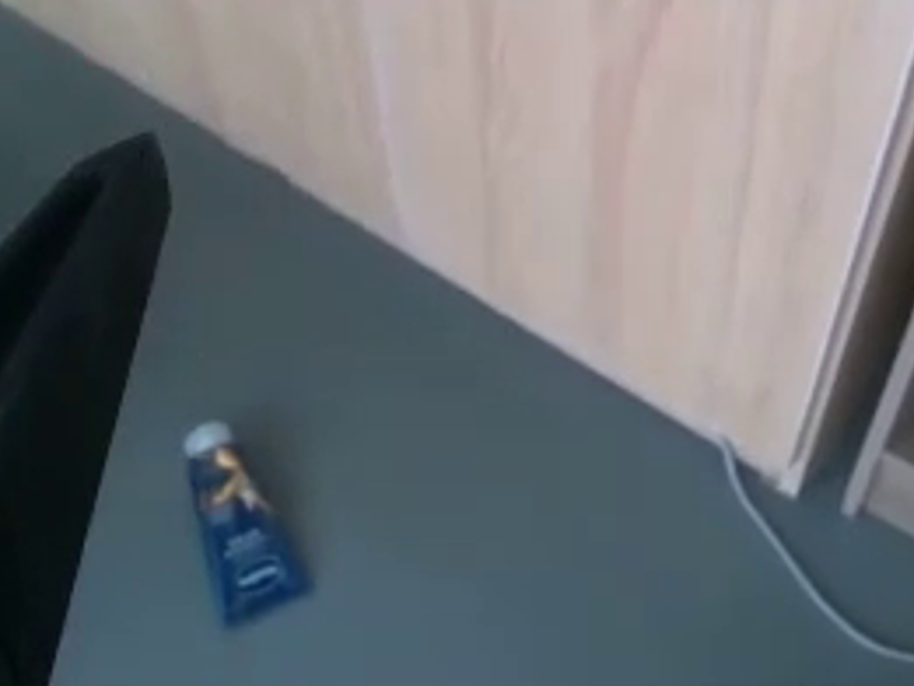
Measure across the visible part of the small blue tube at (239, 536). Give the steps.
Actual size ≈ 18.0 cm
Edges: (195, 430), (269, 607)
Size in pixels = √((269 - 195)² + (607 - 430)²) = 192 px
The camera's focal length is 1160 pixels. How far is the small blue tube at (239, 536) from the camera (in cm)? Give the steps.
Distance from the camera = focal length × actual size / size in pixels = 1160 × 18.0 / 192 = 108.8 cm
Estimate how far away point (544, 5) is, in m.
0.813
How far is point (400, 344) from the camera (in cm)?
119.6
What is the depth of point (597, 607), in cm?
104.4
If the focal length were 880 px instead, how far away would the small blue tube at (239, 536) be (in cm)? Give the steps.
Distance from the camera = focal length × actual size / size in pixels = 880 × 18.0 / 192 = 82.5 cm
